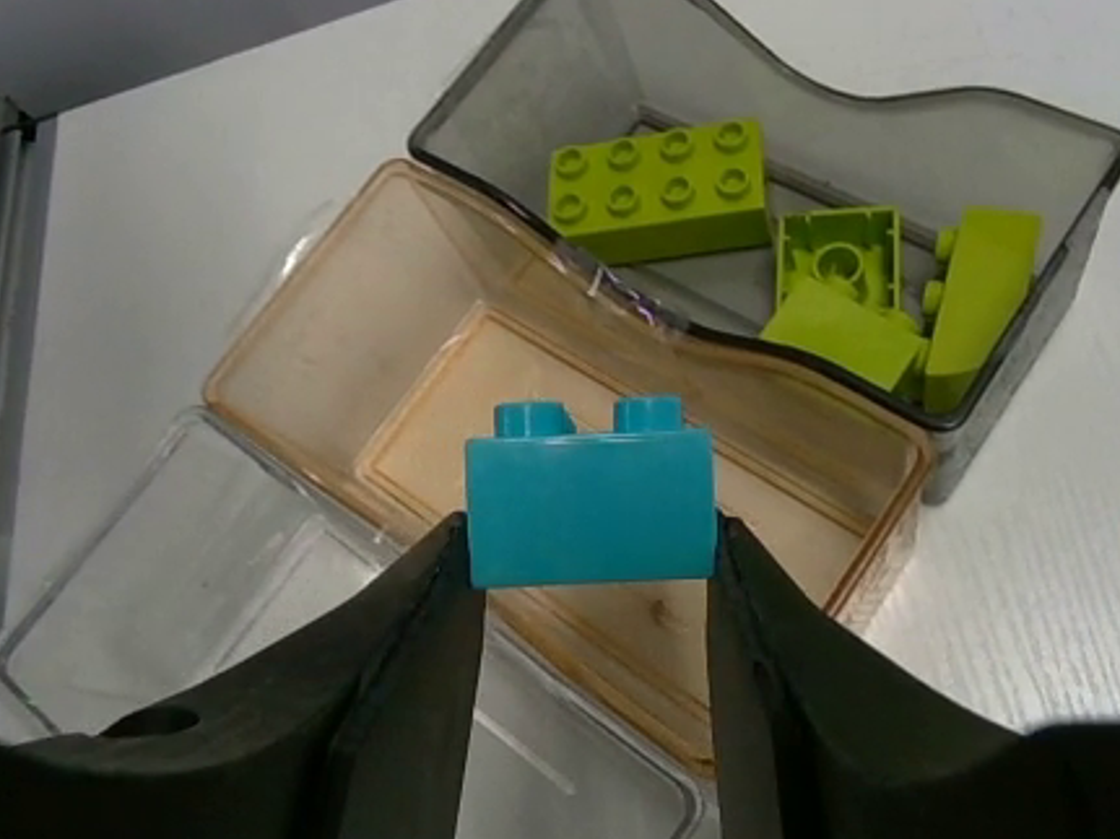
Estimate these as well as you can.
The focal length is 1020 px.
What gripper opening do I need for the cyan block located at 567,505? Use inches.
0.7 inches
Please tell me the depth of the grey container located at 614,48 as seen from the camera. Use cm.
30.5 centimeters
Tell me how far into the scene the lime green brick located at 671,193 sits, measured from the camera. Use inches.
11.4 inches
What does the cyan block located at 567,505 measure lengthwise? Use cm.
3.1 centimeters
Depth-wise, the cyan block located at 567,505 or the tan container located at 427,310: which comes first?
the cyan block
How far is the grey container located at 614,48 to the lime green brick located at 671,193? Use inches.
2.1 inches
